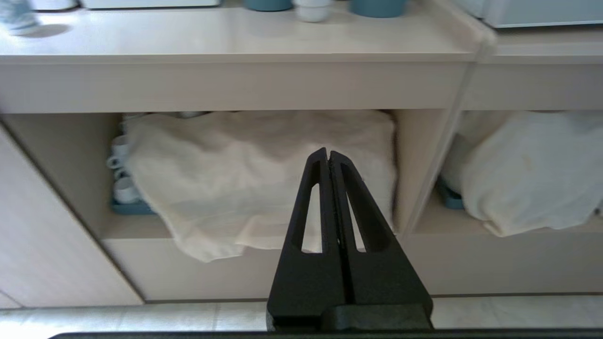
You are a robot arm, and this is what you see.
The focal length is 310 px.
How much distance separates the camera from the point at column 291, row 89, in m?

0.513 meters.

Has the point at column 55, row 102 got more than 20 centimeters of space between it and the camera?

Yes.

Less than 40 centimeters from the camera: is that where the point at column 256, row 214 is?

No.

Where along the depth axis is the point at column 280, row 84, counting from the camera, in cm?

50.6 centimeters.

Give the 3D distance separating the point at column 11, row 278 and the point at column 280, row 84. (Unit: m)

1.007 meters.

